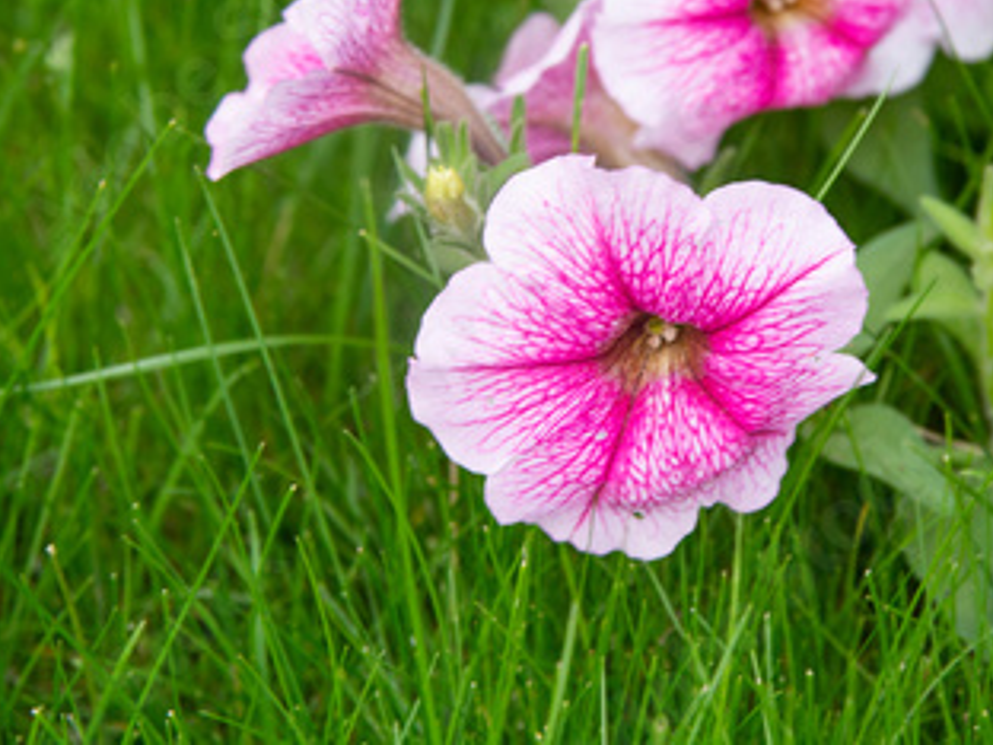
Before I do anything, I need to know how wide the flower trumpet shape at (638, 351) is. Answer in cm.
Edge to edge, the flower trumpet shape at (638, 351) spans 7.2 centimetres.
Looking at this photo, what's the depth of the flower trumpet shape at (638, 351)? Answer in cm.
In this image, the depth of the flower trumpet shape at (638, 351) is roughly 43.5 centimetres.
